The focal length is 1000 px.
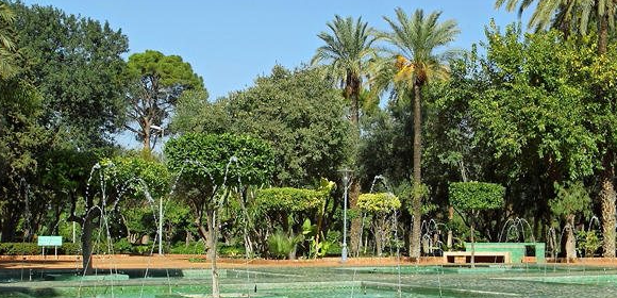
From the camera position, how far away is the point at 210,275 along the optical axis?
27553 mm

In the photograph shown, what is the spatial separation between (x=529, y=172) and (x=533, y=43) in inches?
248

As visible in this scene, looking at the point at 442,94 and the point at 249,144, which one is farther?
the point at 442,94

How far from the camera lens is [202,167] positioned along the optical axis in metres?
23.1

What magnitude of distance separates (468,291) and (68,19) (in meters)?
40.4

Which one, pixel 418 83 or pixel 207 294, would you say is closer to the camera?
pixel 207 294

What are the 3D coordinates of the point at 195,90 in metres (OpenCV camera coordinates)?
(-8.21, -4.26, 74.87)

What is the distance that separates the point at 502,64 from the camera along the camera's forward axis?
38978 millimetres

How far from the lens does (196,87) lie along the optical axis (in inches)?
3060

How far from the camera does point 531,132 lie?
37.4 m

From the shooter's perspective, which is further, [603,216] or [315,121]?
[315,121]

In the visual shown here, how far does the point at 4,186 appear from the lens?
4852 cm

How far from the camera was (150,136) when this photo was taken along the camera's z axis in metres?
75.0

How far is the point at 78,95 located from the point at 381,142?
16.1 metres

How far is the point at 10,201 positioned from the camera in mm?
51298

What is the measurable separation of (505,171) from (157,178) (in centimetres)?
1560

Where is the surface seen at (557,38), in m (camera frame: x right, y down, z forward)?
(9.78, -4.33, 38.63)

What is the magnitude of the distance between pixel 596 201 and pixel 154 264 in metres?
19.1

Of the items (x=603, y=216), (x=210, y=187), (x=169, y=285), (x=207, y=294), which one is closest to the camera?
(x=207, y=294)

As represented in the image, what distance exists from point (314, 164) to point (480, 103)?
36.1ft

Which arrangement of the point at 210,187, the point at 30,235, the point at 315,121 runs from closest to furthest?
the point at 210,187
the point at 315,121
the point at 30,235

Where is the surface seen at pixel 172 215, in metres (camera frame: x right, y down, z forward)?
(-6.65, 3.29, 50.84)

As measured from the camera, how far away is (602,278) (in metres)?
24.8
